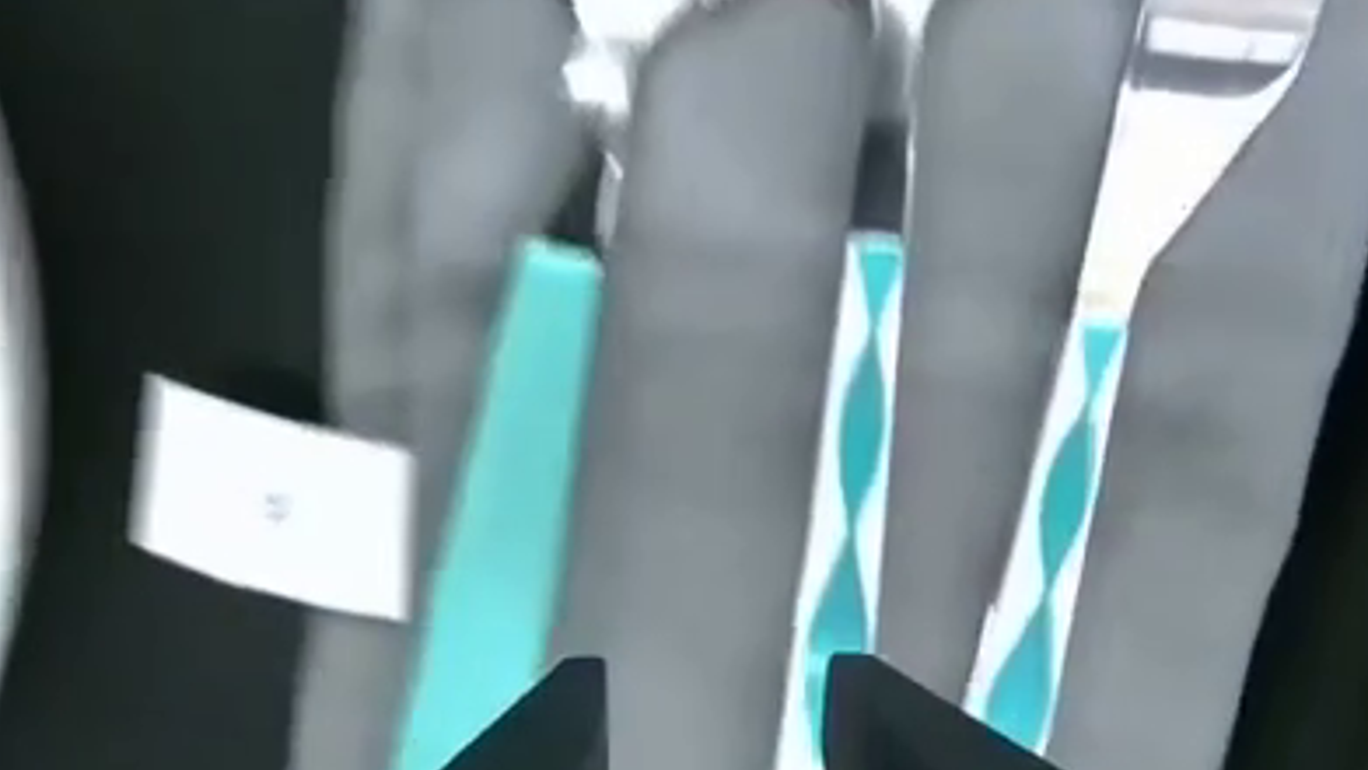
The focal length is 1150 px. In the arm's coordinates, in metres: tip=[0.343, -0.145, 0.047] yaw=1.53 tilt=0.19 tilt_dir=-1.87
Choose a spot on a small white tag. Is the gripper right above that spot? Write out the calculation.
Small white tag: at (274, 502)
Spot straight below the gripper: (776, 527)
Offset right in the picture ≈ -0.067 m
Offset up in the picture ≈ 0.005 m
Picture right, in the arm's axes = (cos(yaw), sin(yaw)) = (cos(1.53), sin(1.53)) = (0.041, 0.999)
Picture up, in the arm's axes = (-sin(yaw), cos(yaw)) = (-0.999, 0.041)
Move = offset right * picture right + offset up * picture up = -0.067 * (0.041, 0.999) + 0.005 * (-0.999, 0.041) = (-0.008, -0.067) m
New position = tip + move = (0.343, -0.145) + (-0.008, -0.067) = (0.335, -0.212) m
Length of the move = sqrt((-0.008)^2 + (-0.067)^2) = 0.067 m
Lined up (within 0.02 m)? 0.067 >= 0.02, so no
